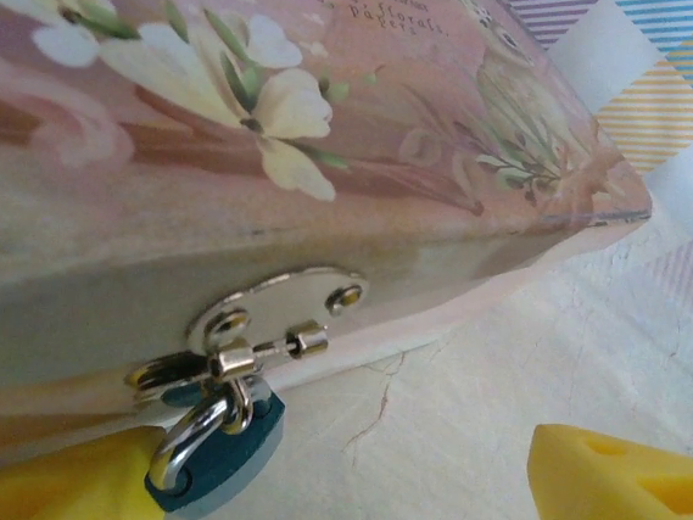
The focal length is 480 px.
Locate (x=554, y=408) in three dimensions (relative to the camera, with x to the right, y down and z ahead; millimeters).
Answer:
(88, 63, 199)

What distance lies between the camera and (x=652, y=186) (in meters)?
0.526

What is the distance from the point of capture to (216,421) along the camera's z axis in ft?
0.249

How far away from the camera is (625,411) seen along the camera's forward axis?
0.228 m

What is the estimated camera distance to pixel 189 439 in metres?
0.075

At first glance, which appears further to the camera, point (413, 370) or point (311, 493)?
point (413, 370)

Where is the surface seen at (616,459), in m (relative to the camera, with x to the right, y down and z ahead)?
(0.042, 0.031, 0.073)

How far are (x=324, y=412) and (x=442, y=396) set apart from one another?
1.96 inches

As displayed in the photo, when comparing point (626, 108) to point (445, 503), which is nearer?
point (445, 503)

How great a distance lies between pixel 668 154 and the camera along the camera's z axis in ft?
1.664

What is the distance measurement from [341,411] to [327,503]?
0.026m

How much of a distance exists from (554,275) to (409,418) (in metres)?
0.151

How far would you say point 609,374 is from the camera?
239 millimetres

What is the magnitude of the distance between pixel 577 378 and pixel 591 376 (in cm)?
1.3

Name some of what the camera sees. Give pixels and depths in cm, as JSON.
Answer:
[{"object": "pink tin", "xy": [329, 160], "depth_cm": 7.0}, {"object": "padlock", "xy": [213, 464], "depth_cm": 8.2}]

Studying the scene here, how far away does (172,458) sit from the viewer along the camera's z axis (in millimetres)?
75

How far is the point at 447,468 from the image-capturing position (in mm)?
151

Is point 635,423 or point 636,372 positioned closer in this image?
point 635,423
